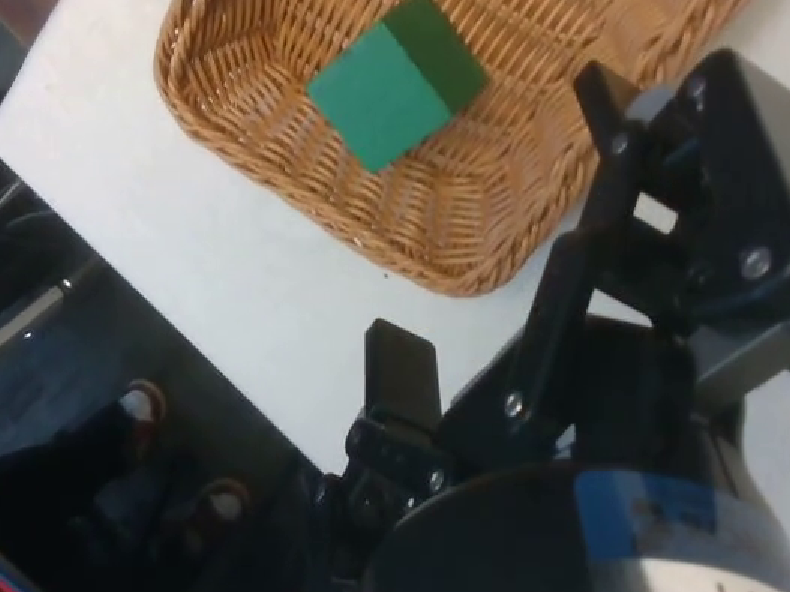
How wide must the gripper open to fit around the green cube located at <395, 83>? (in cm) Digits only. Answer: 6.8
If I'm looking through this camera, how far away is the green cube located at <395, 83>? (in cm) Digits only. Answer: 37.6
